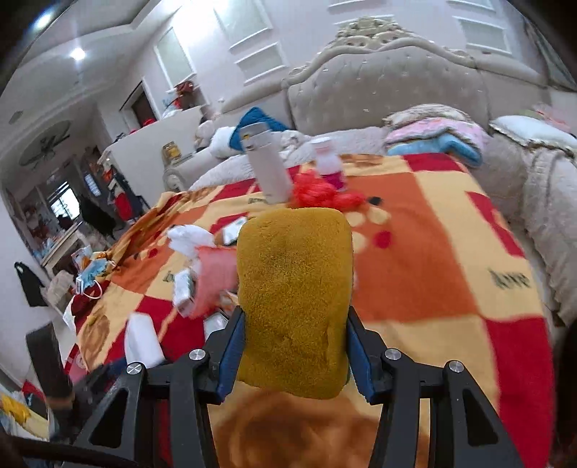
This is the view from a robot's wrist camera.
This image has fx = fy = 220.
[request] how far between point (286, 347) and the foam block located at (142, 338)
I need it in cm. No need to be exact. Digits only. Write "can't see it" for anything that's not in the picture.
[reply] 18
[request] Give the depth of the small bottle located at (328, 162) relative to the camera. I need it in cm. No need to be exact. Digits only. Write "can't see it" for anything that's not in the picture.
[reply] 38
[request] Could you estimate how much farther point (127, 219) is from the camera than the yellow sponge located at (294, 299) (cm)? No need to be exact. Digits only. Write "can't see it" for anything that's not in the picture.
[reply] 133
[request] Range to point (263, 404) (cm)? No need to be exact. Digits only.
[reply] 16
